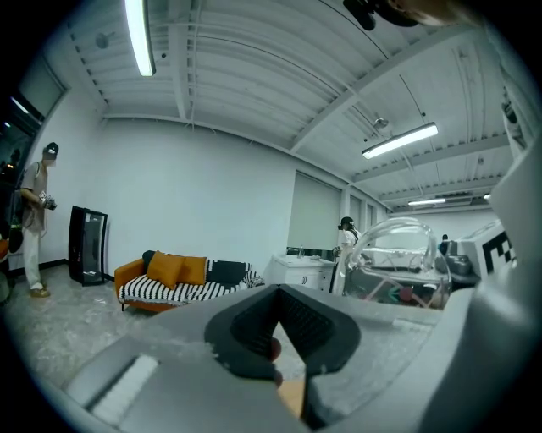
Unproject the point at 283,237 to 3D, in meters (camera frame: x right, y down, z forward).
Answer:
(0.162, 0.300, 2.174)

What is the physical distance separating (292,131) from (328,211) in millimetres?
1838

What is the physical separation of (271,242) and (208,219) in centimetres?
103.5

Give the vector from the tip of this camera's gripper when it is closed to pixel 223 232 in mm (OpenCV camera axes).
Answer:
(-750, 129, 1695)

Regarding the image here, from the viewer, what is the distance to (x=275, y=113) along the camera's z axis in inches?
61.07

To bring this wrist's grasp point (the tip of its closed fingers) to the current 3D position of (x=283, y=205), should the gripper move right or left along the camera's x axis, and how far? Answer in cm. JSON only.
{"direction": "right", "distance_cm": 15.7}

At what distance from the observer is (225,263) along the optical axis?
174.8cm

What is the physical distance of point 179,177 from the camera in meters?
1.586

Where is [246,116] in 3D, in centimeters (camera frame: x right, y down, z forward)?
(-41.4, -159.7, 163.8)

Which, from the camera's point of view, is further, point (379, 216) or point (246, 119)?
point (379, 216)

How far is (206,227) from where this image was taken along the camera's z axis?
171.6 cm

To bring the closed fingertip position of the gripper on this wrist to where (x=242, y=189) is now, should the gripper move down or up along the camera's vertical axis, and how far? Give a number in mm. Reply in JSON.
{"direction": "up", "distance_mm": 524}

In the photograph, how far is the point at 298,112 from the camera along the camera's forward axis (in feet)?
4.803

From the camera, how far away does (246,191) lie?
1975mm

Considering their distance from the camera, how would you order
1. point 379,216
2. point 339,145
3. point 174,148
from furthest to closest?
point 379,216
point 339,145
point 174,148

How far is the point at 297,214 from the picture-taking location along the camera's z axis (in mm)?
2452

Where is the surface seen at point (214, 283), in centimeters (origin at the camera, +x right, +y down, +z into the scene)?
(-77.4, 84.1, 149.6)

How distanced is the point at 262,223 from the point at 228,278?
97.2 cm

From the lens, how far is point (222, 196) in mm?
1827

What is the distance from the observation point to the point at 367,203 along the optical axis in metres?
3.308

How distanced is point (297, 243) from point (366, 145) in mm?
2175

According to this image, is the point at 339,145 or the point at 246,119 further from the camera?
the point at 339,145

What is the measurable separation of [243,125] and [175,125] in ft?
3.823

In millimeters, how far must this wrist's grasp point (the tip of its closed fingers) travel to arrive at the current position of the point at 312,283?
2043

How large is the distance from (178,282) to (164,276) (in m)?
0.197

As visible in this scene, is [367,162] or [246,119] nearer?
[246,119]

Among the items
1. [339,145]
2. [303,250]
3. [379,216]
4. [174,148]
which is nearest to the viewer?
[174,148]
